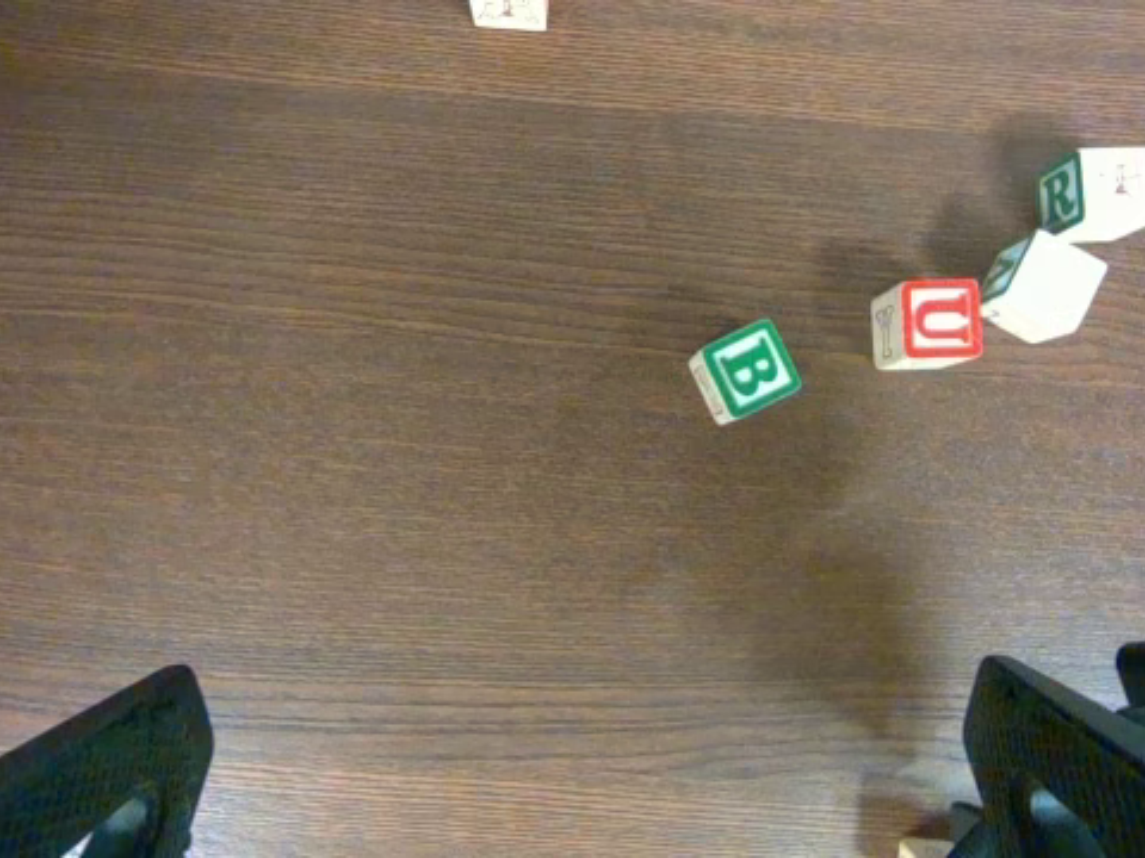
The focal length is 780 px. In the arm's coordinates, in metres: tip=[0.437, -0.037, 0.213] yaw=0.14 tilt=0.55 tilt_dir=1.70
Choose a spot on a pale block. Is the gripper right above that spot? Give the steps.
Pale block: pixel (1046, 277)
Going straight down, the gripper lands at: (583, 566)
Error right in the picture: about 0.177 m
Error up in the picture: about 0.113 m
Picture right, in the arm's axes = (cos(yaw), sin(yaw)) = (cos(0.14), sin(0.14)) = (0.990, 0.140)
Picture up, in the arm's axes = (-sin(yaw), cos(yaw)) = (-0.140, 0.990)
Move = error right * picture right + error up * picture up = 0.177 * (0.990, 0.140) + 0.113 * (-0.140, 0.990) = (0.159, 0.137) m
New position = tip + move = (0.437, -0.037) + (0.159, 0.137) = (0.596, 0.100) m
Distance to move = sqrt(0.159^2 + 0.137^2) = 0.210 m
Lined up (within 0.02 m)? 0.210 >= 0.02, so no
